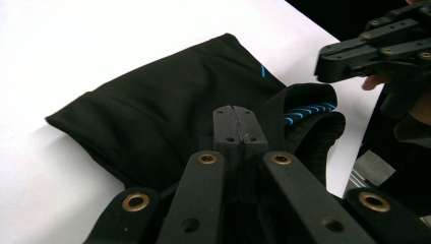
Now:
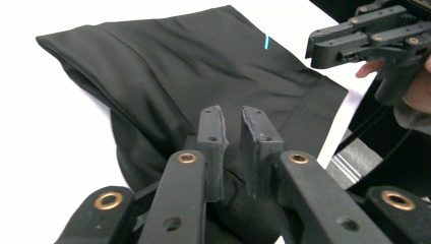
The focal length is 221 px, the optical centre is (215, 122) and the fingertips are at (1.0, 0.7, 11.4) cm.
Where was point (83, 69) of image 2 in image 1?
[89, 141]
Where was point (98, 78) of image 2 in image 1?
[103, 148]
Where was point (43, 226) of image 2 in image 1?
out of view
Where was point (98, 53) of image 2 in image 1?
[100, 121]
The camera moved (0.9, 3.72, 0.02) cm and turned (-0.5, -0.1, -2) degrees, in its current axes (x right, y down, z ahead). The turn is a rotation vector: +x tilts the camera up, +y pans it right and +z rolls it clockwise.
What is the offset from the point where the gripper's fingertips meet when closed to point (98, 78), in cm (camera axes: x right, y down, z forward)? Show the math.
Same point in image 1: (103, 148)
Lens distortion: small
Without the rotation = (103, 148) rotated by (0.5, 0.1, 2) degrees = (103, 142)
Parallax in y = 142 - 78 = 64 px
Pixels from centre = 142 - 122 = 20 px
Depth = (focal length × move down - pixels from centre × move ahead) / parallax = (221 × 3.72 - 20 × 0.02) / 64 = (822.12 - 0.4) / 64 = 821.72 / 64 = 12.8 cm
Right of the camera = (x - centre x) × depth / focal length = (98 - 215) × 12.8 / 221 = -6.8 cm
Down from the camera = (y - centre y) × depth / focal length = (78 - 122) × 12.8 / 221 = -2.5 cm
Offset = (right, down, depth) - fingertips = (-6.8, -2.5, 12.8) - (1.0, 0.7, 11.4) = (-7.8, -3.2, 1.4) cm
Is that point where the fingertips would close? no
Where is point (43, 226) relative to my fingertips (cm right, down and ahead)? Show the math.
Same point in image 1: out of view, so can't triangulate
Depth by eye ≈ 10.2 cm
Right of the camera = (x - centre x) × depth / focal length = (43 - 215) × 10.2 / 221 = -7.9 cm
Down from the camera = (y - centre y) × depth / focal length = (226 - 122) × 10.2 / 221 = 4.8 cm
Offset = (right, down, depth) - fingertips = (-7.9, 4.8, 10.2) - (1.0, 0.7, 11.4) = (-8.9, 4.1, -1.2) cm
Is that point where the fingertips would close? no
